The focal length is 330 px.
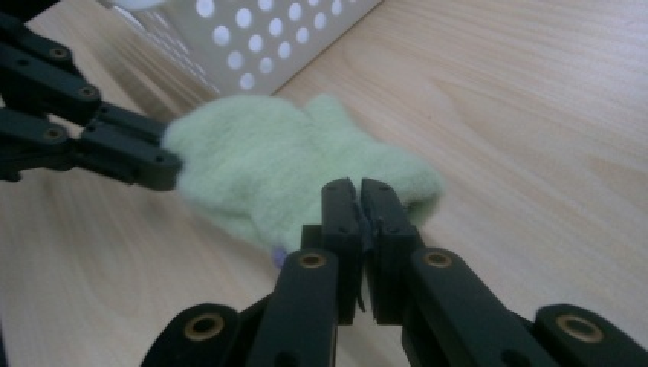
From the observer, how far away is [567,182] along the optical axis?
0.140m

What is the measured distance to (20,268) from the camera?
19.5 centimetres

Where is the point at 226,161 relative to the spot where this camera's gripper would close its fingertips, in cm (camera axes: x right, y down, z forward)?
(-4.4, -1.5, 0.9)

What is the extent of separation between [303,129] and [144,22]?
0.418 feet

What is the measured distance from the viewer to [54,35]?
34.0cm

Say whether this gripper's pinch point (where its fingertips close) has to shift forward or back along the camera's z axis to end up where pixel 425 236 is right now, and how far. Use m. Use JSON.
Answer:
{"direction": "forward", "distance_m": 0.032}

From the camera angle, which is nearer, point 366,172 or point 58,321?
point 366,172

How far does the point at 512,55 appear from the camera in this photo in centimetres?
18.0

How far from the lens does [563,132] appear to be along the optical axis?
0.497ft

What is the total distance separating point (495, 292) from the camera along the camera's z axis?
12.7 cm

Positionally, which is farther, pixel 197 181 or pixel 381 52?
pixel 381 52

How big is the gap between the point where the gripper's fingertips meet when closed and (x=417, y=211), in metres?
0.028

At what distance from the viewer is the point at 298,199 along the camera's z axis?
108 millimetres

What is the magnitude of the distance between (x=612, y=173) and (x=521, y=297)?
2.63 inches

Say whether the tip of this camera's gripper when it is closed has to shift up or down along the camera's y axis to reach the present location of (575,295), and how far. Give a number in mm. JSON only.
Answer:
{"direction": "down", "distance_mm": 34}

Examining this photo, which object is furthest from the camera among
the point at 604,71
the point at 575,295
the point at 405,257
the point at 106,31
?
the point at 106,31

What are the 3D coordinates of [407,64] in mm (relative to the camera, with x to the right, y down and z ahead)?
(50, -70, 196)

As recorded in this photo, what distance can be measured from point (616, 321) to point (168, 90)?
27.7cm

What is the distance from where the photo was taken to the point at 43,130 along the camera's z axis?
12.5 centimetres

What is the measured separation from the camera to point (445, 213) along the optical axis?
14.7 cm

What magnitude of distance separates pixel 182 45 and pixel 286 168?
0.300 feet

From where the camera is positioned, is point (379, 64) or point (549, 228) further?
point (379, 64)

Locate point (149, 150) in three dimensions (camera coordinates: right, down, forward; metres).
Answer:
(-0.066, -0.012, 0.125)

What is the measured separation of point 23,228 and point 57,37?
0.232 metres

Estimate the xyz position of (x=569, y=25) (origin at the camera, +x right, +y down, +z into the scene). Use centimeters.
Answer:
(13.5, -8.6, 18.0)

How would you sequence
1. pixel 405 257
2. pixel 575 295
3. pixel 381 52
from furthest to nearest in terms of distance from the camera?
pixel 381 52
pixel 575 295
pixel 405 257

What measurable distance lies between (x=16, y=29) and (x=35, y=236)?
128 millimetres
